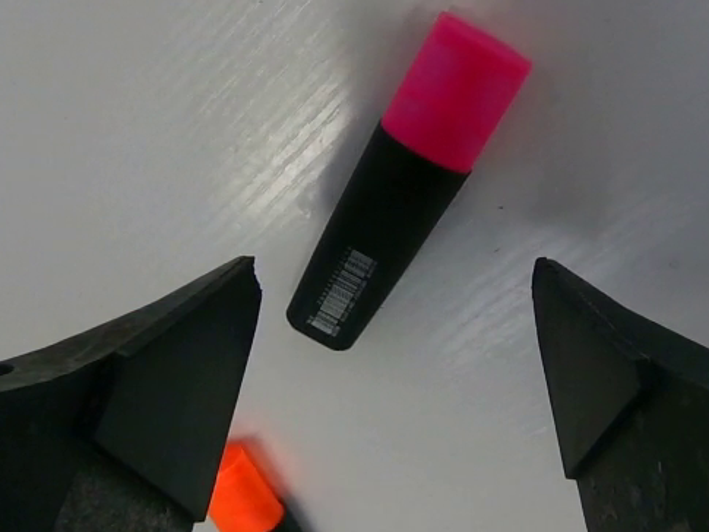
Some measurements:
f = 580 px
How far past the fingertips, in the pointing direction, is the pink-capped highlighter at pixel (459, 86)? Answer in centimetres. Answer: 2.9 centimetres.
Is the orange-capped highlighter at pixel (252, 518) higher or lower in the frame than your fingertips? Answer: Lower.
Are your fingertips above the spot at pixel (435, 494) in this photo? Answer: Yes.
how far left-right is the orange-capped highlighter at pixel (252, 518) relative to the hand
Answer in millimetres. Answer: 54 millimetres left.
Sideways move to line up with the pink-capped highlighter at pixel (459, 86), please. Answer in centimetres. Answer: 1.6 centimetres right.
